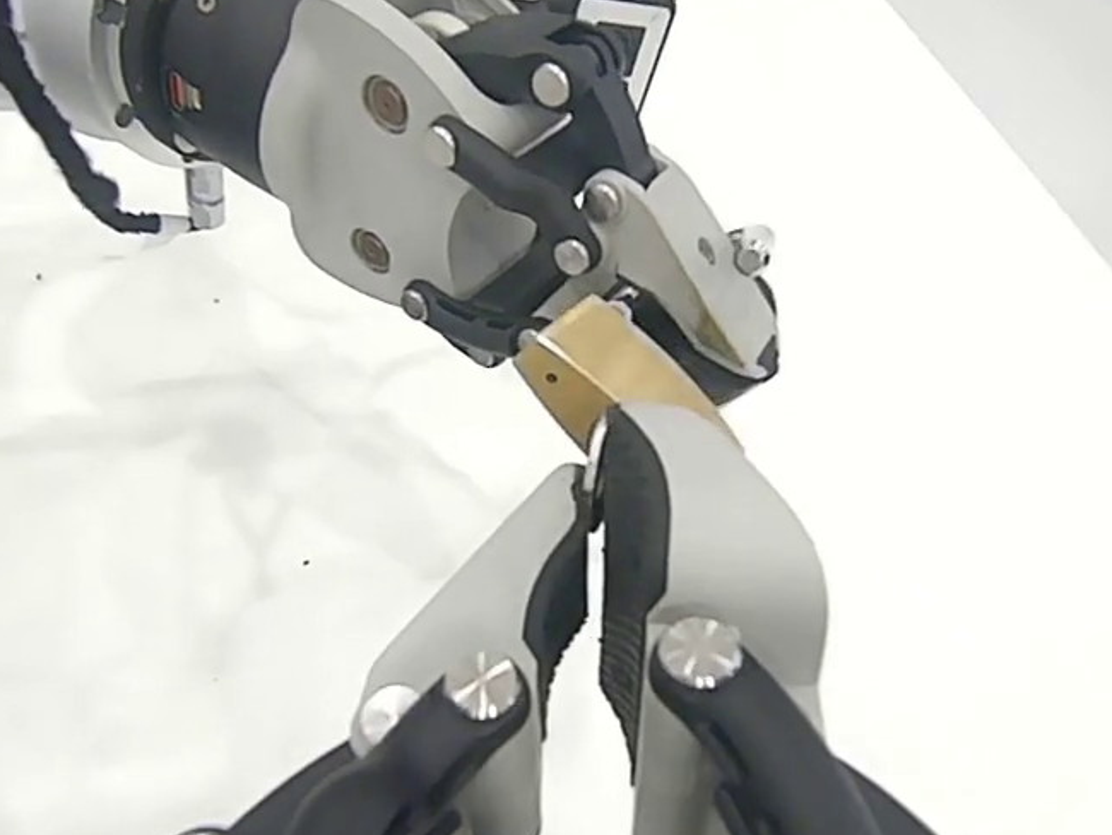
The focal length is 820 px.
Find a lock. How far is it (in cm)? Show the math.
Position in the image: (594, 370)
Edge pixels: (573, 442), (668, 355)
Size in the image = √((668 − 573)² + (442 − 355)²) = 129 px
Real size ≈ 2.5 cm
Distance from the camera = focal length × real size ÷ size in the image = 820 × 2.5 ÷ 129 = 15.9 cm
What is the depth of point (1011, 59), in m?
1.70
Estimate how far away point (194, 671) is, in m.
0.32
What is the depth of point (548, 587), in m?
0.10
